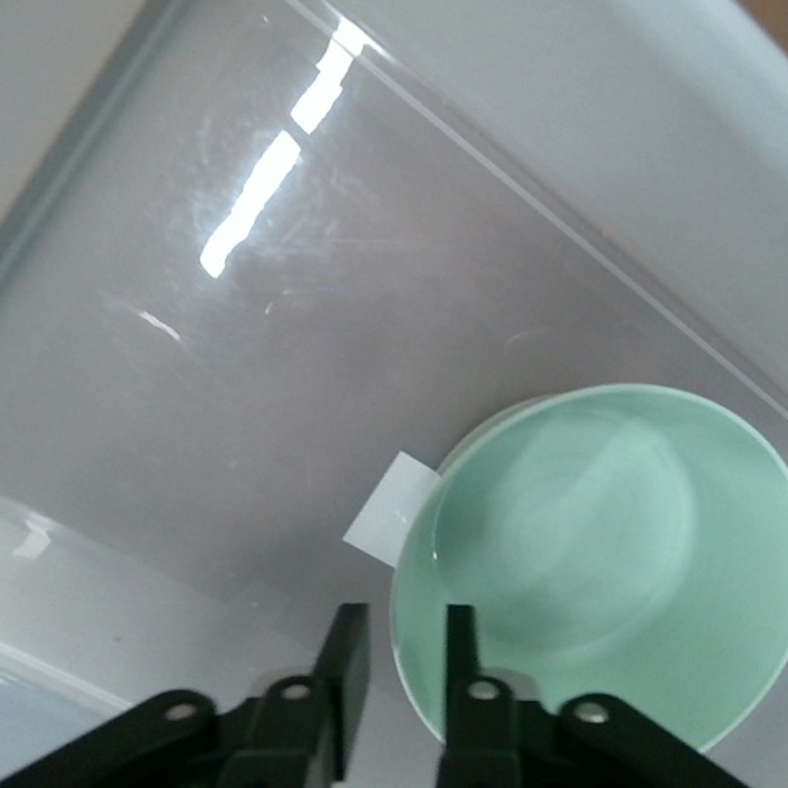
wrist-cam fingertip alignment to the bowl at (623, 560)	Right by 0.071 meters, then up by 0.002 meters
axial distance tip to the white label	0.042 meters
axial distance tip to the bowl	0.056 meters
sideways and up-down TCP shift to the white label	Left by 0.009 meters, then up by 0.023 meters
